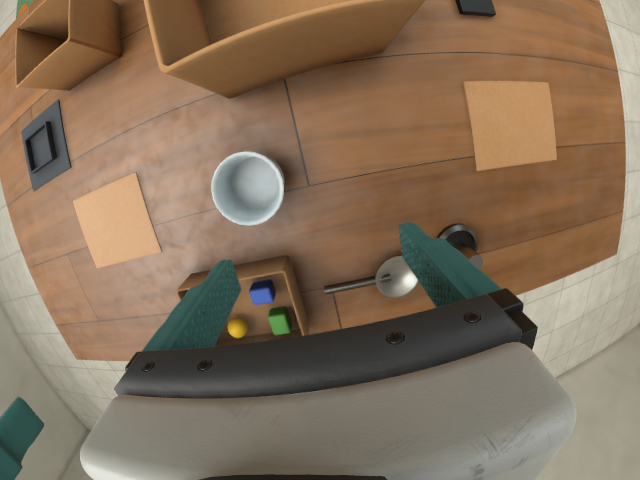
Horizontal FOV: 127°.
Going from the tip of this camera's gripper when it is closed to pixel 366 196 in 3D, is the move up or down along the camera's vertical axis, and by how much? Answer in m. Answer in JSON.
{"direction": "up", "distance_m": 0.066}

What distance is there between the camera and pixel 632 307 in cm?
146.1

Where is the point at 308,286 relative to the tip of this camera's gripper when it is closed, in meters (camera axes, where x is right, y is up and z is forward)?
(-0.013, -0.051, 0.203)

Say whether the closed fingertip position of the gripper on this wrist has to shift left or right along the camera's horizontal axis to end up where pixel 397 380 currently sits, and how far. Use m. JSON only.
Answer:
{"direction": "right", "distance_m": 0.018}

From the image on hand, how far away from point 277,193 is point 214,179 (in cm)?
8.2

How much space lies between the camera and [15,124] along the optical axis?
0.285m

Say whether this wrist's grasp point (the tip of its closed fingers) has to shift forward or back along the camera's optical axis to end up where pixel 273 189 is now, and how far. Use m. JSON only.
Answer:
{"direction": "forward", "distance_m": 0.155}

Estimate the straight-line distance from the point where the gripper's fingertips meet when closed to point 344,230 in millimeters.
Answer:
181

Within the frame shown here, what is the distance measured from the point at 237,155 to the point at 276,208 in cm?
7.0

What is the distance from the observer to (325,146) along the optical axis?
0.327 metres

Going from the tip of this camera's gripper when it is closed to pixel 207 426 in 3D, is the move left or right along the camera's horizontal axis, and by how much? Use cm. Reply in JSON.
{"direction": "left", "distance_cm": 2.1}

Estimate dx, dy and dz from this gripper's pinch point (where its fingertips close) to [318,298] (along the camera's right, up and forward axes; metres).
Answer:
(0.000, -0.069, 0.210)

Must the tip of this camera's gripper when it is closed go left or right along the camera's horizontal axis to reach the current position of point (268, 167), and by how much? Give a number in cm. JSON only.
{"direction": "left", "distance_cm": 5.9}

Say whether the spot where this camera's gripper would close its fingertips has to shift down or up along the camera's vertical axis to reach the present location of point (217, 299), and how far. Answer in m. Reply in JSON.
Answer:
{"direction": "down", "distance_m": 0.021}

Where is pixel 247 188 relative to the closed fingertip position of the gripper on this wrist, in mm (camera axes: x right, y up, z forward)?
(-86, 75, 154)

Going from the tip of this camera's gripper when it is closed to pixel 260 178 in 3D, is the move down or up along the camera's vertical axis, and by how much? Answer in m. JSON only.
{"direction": "up", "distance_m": 0.086}

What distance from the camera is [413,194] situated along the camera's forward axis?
34.7 centimetres

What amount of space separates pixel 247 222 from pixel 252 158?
0.266 feet

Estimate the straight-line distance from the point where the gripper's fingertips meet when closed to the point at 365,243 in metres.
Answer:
0.193

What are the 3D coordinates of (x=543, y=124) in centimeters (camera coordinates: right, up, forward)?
(32.5, 16.8, 30.6)
